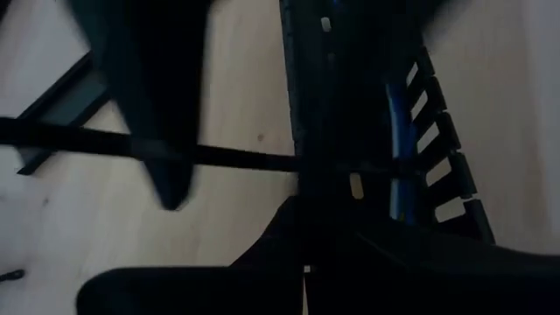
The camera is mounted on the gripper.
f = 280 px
Q: Depth of point column 529, row 155 from the viewer? (in cm) Roughly is fine.
A: Around 14cm
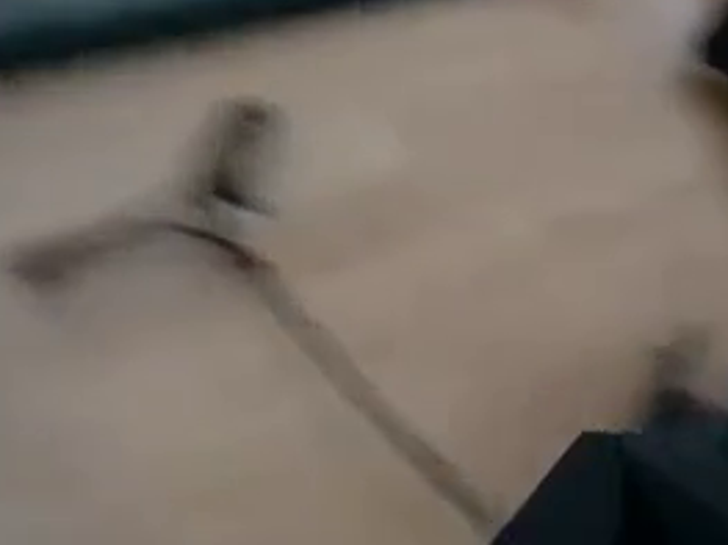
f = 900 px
Q: Depth of point column 92, row 394 from the viewer? (in cm) Roughly is fine.
A: Around 38cm
